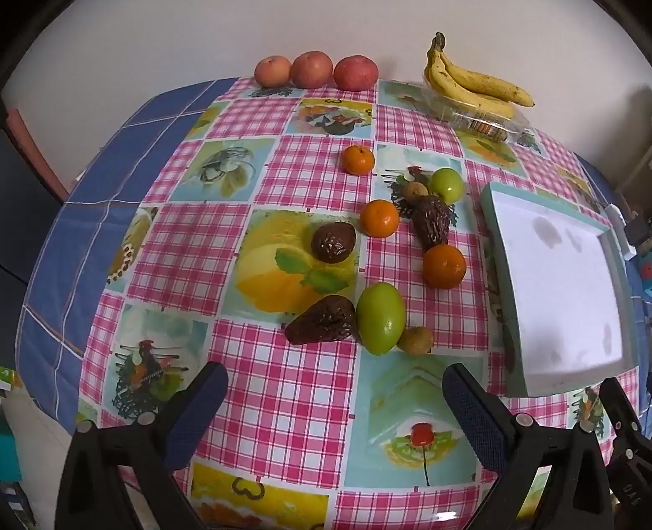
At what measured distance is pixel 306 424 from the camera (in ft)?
0.54

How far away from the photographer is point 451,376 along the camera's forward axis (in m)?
0.09

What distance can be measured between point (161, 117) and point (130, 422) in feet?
1.74

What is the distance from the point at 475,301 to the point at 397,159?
0.19 meters

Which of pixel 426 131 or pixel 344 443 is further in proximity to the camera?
pixel 426 131

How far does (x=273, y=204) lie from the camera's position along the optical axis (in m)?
0.26

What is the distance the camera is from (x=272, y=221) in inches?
9.82

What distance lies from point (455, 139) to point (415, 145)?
0.08 m

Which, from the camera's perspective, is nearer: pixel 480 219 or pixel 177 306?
pixel 177 306

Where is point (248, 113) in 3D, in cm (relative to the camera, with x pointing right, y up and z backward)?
(-12.2, 24.1, -34.5)

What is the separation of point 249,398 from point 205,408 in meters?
0.12

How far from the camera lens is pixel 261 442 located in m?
0.16

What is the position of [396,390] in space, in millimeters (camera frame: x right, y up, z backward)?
(54, -96, -177)

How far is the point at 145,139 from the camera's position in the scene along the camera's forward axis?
1.153 feet

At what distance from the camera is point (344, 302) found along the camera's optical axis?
18.3cm

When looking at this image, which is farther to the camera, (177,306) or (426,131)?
(426,131)

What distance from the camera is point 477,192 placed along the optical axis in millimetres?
271
